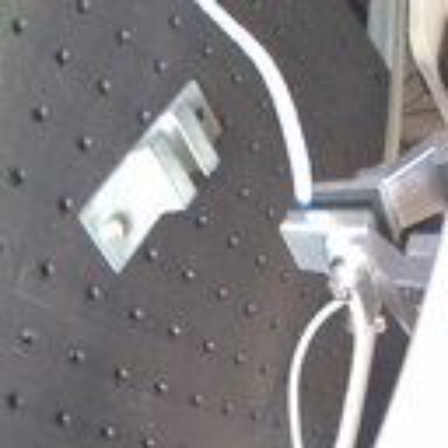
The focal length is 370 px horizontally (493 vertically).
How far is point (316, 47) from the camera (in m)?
0.28
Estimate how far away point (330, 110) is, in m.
0.29
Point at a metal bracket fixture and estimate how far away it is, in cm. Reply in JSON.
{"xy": [152, 180], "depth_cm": 17.9}
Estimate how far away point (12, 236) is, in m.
0.15
